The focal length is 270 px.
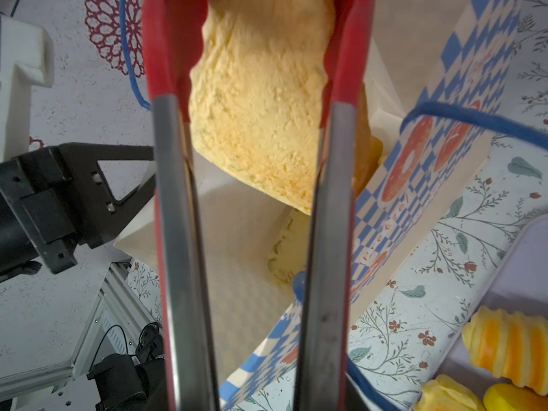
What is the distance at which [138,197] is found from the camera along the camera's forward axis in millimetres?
194

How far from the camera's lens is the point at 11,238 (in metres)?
0.151

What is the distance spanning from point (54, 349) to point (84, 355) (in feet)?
0.238

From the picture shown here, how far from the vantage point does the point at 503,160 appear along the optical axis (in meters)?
0.330

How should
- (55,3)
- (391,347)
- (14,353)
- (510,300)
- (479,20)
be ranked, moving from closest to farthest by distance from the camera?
(479,20) < (510,300) < (391,347) < (55,3) < (14,353)

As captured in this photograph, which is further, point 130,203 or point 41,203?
point 130,203

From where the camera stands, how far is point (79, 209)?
16.5cm

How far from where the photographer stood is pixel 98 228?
0.173m

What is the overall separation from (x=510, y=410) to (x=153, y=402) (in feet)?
1.109

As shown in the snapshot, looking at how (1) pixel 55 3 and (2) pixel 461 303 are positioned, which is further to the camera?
(1) pixel 55 3

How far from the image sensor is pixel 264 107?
0.112 metres

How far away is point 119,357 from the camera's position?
1.313 feet

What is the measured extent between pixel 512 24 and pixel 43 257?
0.302m

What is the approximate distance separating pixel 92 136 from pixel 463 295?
66.9cm

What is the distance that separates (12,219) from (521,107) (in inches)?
19.56

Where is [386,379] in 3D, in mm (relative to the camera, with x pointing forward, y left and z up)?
(344, -140, -206)

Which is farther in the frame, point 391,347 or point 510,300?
point 391,347

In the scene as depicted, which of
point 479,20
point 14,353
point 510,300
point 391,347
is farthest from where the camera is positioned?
point 14,353

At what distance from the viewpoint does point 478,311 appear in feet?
0.957

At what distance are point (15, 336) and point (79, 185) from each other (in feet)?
2.195

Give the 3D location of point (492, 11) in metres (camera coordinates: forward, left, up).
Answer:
(0.129, -0.100, 0.084)

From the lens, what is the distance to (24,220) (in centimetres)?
14.4

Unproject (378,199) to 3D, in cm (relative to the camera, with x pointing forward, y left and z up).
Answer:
(14.4, -5.4, 0.3)
